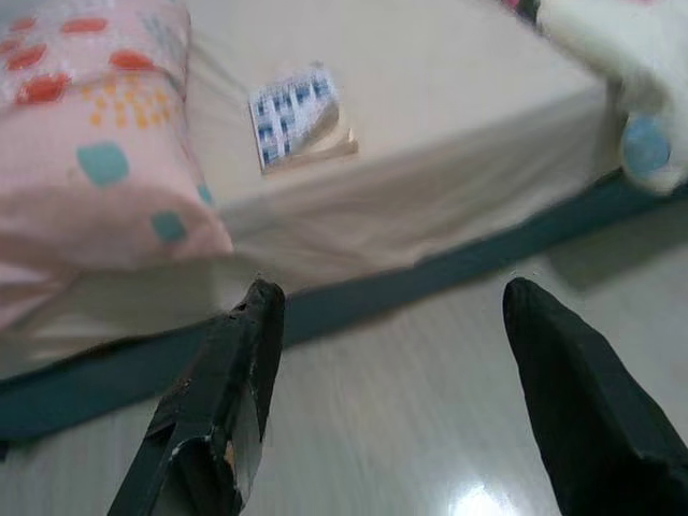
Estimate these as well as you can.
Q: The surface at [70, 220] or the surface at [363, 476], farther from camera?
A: The surface at [363, 476].
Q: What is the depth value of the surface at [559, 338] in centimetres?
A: 8.1 centimeters.
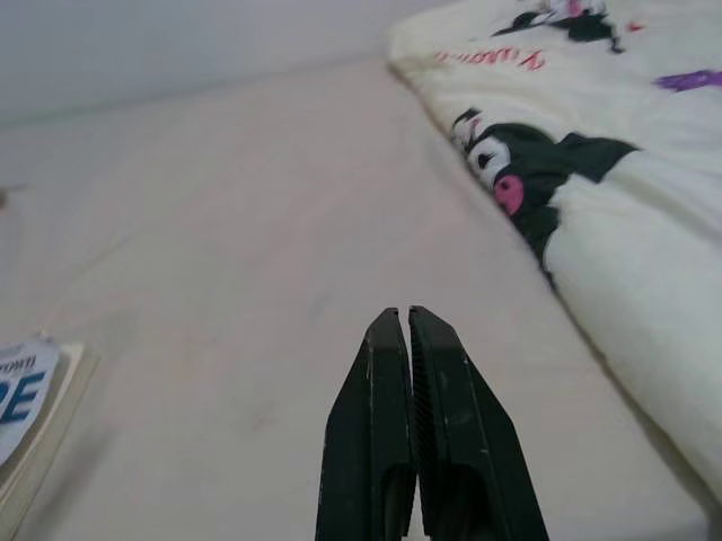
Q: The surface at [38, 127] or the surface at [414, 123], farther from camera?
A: The surface at [38, 127].
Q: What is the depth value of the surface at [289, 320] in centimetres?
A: 37.8 centimeters.
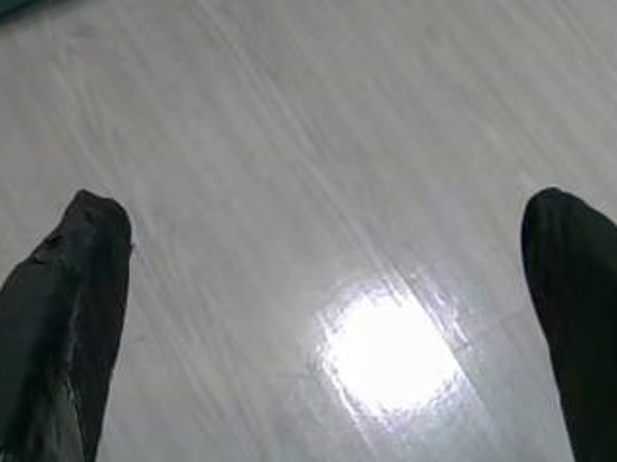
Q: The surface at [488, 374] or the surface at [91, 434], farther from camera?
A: The surface at [488, 374].
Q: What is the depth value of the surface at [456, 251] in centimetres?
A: 71.5 centimeters.
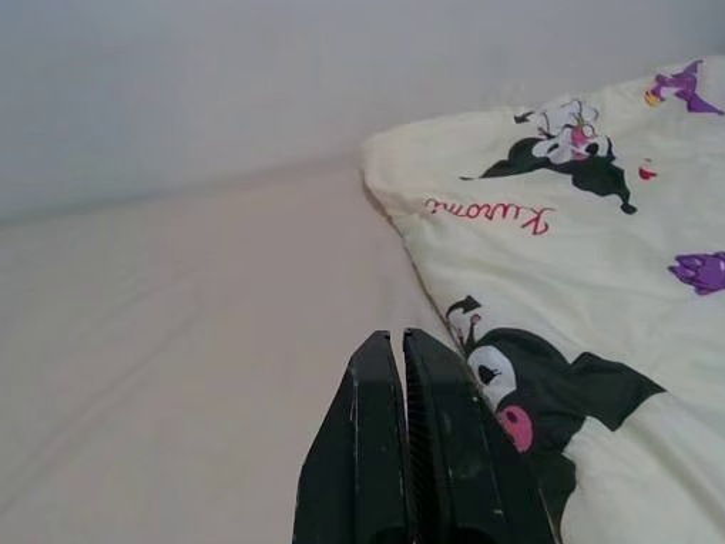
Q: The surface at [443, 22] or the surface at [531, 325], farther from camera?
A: The surface at [443, 22].
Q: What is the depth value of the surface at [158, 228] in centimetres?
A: 81.6 centimeters.
